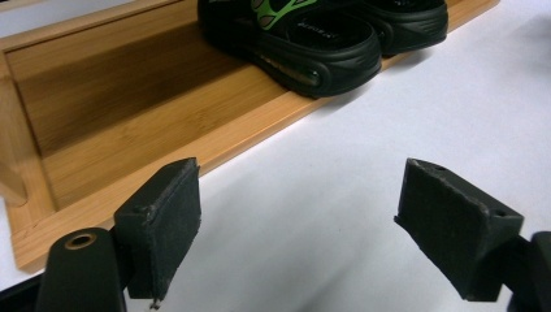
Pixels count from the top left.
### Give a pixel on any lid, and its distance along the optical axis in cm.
The camera can't see the lid from here.

### If you measured from the camera, would the spot at (42, 204) or the spot at (72, 151) be closer?
The spot at (42, 204) is in front.

### What distance is the shoes at (306, 39) from the camera at?
That's 19.4 centimeters.

